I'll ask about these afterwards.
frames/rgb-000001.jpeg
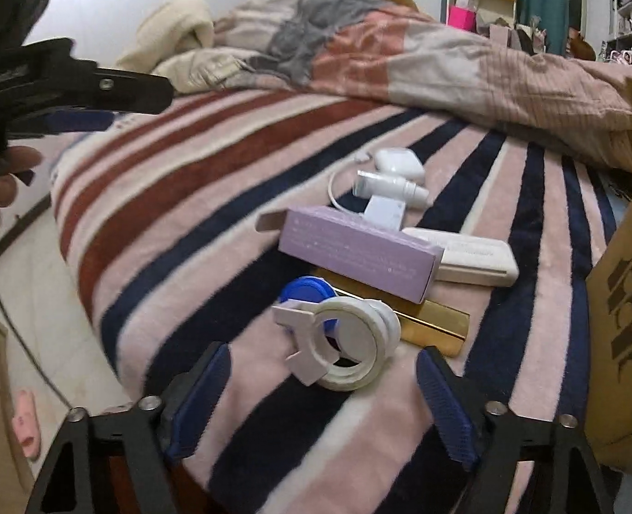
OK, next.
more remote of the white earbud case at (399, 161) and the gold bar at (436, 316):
The white earbud case.
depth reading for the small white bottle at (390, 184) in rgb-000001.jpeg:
21.6 centimeters.
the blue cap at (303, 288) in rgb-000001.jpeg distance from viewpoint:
13.7 centimeters.
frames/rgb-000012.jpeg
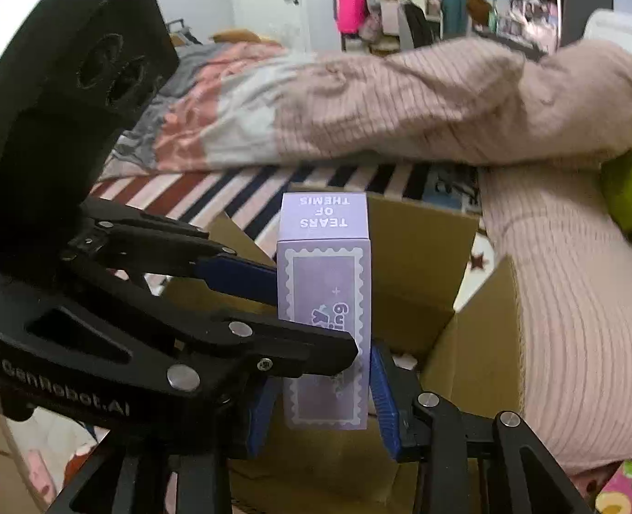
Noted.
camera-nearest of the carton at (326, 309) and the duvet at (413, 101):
The carton.
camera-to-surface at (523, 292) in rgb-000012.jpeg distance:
24.3 centimeters.
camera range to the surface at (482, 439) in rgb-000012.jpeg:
5.7 centimeters.
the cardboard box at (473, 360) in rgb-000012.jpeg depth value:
13.4 centimeters.
